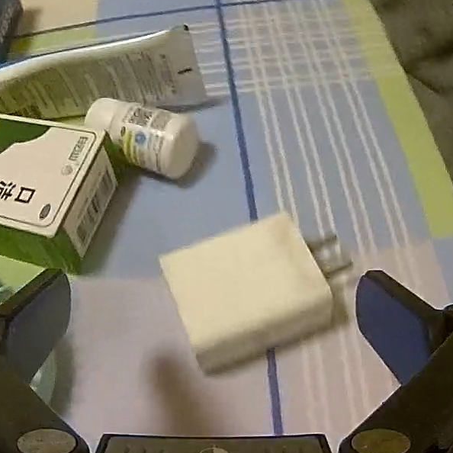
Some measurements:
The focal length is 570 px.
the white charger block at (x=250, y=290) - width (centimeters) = 5.1
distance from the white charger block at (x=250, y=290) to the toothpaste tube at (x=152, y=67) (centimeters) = 11.9
